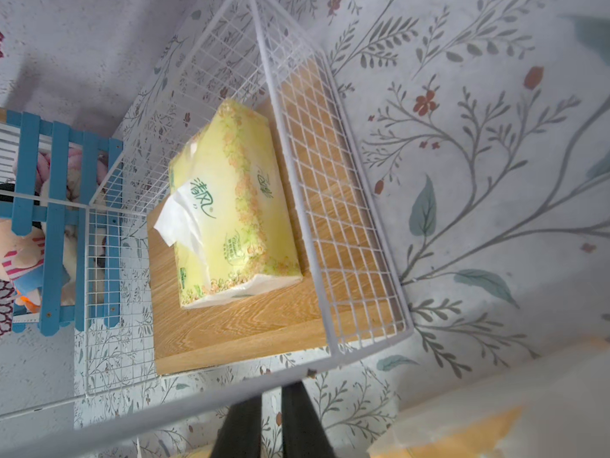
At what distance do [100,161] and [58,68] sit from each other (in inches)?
5.63

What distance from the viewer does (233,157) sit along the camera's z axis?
0.619ft

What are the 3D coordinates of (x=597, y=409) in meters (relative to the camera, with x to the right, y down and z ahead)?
(0.073, 0.043, 0.082)

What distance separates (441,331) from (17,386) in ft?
2.663

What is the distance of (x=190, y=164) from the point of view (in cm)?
20.9

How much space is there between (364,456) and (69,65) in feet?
1.987

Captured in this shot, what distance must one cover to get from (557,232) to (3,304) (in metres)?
0.889

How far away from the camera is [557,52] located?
0.492ft

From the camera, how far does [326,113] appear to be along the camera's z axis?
0.209 metres

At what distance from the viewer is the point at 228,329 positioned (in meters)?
0.250

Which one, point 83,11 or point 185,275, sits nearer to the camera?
point 185,275

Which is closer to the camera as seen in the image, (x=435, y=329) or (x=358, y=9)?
(x=435, y=329)

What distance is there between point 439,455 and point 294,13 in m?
0.296

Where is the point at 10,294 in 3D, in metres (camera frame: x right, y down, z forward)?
(-0.661, 0.137, 0.567)

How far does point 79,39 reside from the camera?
0.395 metres

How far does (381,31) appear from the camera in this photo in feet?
0.668

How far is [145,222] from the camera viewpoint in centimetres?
39.8

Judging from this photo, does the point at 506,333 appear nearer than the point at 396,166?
Yes

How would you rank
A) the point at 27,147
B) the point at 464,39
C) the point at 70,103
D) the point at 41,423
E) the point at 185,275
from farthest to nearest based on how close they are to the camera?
the point at 41,423 > the point at 70,103 > the point at 27,147 > the point at 185,275 > the point at 464,39

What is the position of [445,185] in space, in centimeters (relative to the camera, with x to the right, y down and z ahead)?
(7.7, -2.3, 17.2)

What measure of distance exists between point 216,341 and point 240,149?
0.546 ft

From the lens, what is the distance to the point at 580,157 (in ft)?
0.467

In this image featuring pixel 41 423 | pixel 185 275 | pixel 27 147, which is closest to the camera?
pixel 185 275
